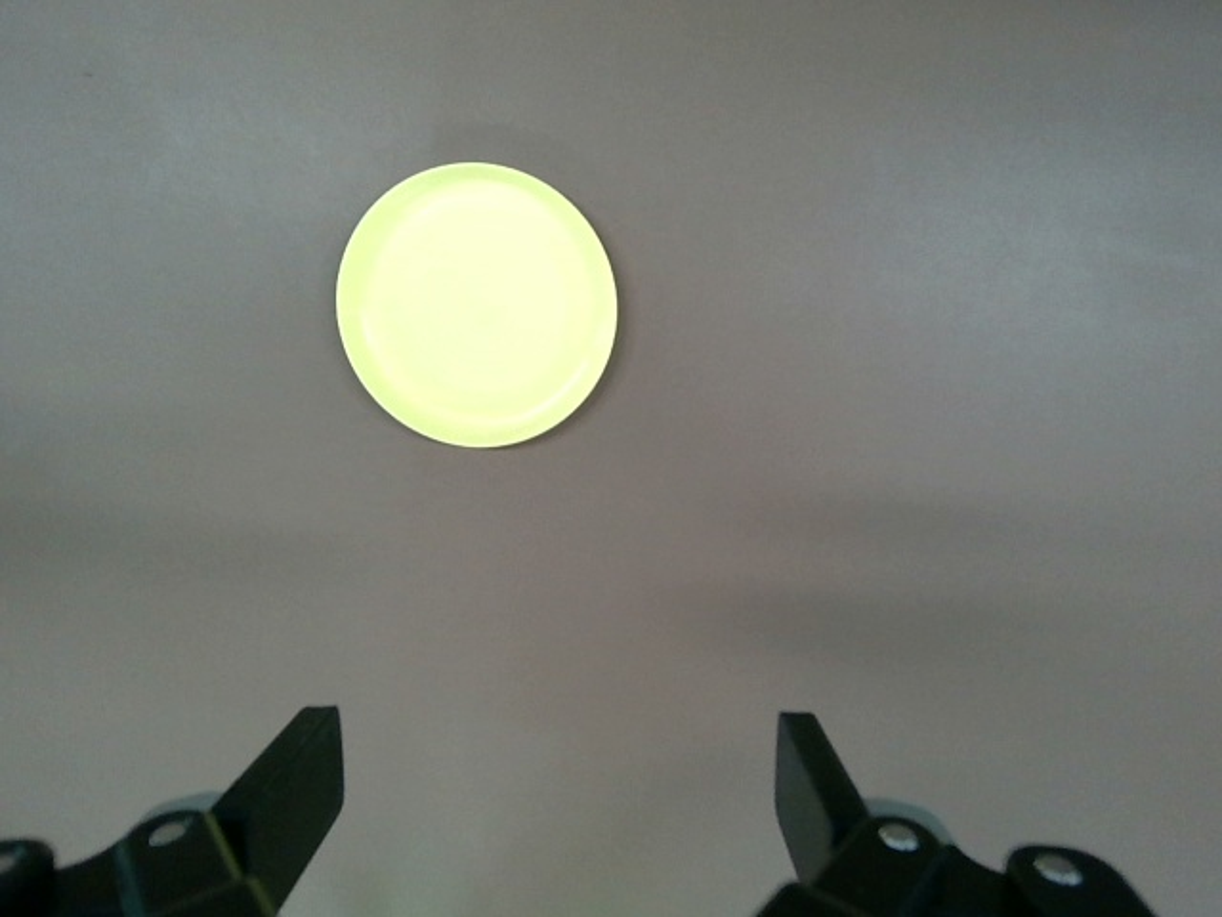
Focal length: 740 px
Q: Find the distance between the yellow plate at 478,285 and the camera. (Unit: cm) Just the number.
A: 49.8
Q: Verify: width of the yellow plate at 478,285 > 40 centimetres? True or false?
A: False
